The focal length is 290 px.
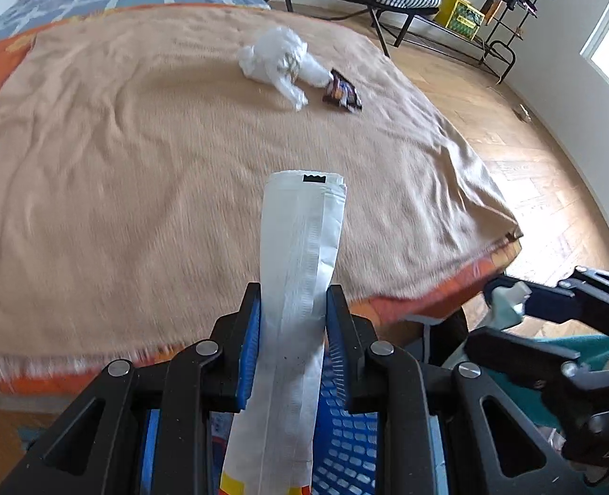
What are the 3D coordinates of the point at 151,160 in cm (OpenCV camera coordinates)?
(-12.1, -6.7, 20.2)

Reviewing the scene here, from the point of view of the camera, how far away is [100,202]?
175 mm

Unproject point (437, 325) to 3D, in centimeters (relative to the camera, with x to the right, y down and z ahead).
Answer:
(26.4, 16.1, 52.8)

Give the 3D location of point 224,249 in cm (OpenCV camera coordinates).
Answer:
(-5.4, 0.2, 19.4)

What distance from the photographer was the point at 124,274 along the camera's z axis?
0.16 m

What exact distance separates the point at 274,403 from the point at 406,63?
1722mm

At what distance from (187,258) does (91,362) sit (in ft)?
0.32

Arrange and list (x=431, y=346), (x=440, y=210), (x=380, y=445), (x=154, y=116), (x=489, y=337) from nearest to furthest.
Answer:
(x=380, y=445) < (x=489, y=337) < (x=154, y=116) < (x=440, y=210) < (x=431, y=346)

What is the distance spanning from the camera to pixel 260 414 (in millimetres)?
99

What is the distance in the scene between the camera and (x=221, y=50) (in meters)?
0.30

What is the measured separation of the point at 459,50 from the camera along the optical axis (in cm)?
194.1

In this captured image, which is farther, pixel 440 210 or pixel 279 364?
pixel 440 210

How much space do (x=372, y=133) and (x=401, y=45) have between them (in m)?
1.74

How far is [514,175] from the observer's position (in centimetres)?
109.9

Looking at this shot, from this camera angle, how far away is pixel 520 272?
0.78 meters

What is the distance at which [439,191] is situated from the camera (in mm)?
301

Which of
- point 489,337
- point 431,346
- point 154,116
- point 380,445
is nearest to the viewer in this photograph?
point 380,445

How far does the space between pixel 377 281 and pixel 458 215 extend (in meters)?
0.15

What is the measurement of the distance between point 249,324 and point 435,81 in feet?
5.64

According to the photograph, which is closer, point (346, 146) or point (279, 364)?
point (279, 364)

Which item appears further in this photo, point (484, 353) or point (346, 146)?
point (346, 146)

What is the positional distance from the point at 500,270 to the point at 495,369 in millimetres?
281

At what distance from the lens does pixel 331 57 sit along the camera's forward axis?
376 mm
